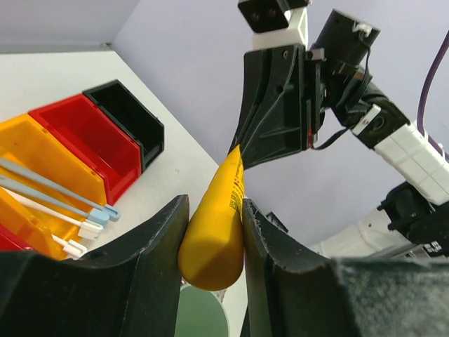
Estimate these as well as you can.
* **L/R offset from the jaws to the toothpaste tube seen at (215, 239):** Right 2 mm.
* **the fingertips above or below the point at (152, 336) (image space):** Above.
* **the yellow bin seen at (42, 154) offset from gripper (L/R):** Left 264 mm.
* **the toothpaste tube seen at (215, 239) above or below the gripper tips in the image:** Below.
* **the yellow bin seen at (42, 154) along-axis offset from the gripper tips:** 189 mm.
